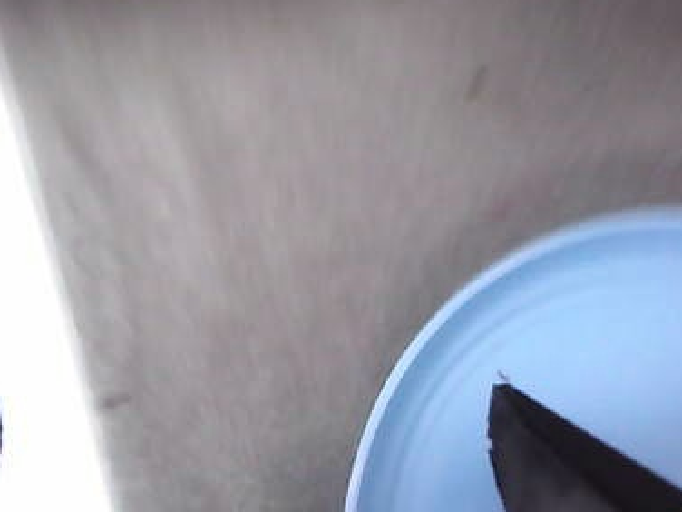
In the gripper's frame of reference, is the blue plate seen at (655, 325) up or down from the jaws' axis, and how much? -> 0.043 m down
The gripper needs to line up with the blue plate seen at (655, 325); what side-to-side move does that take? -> 0.119 m to the right
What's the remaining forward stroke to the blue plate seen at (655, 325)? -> 0.107 m
